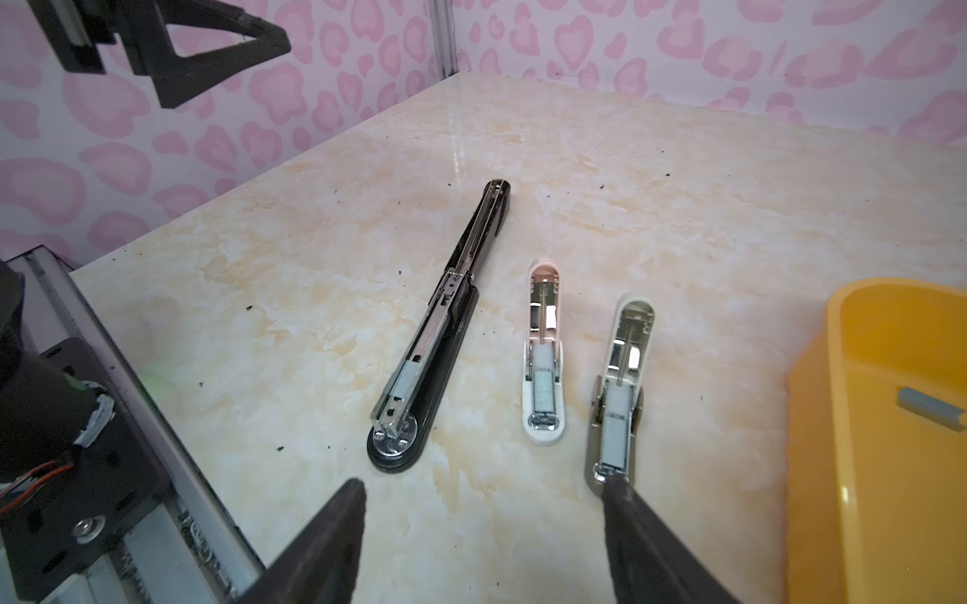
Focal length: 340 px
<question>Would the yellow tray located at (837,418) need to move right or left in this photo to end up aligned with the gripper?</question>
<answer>left</answer>
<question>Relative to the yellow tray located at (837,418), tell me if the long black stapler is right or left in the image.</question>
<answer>left</answer>
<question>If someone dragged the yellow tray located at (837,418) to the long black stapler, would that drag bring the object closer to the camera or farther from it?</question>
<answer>farther</answer>
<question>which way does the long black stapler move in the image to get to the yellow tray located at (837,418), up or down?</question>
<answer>down</answer>
